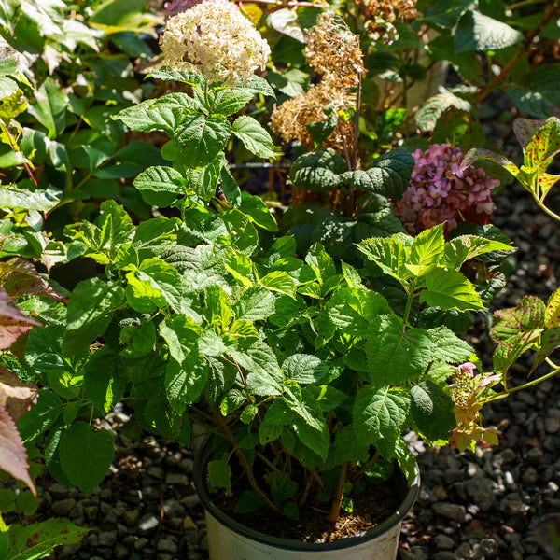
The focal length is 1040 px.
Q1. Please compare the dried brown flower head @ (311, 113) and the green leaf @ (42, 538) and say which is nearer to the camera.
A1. the green leaf

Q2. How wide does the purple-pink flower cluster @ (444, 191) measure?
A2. roughly 13.3 centimeters

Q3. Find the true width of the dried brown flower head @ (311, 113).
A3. roughly 10.1 centimeters

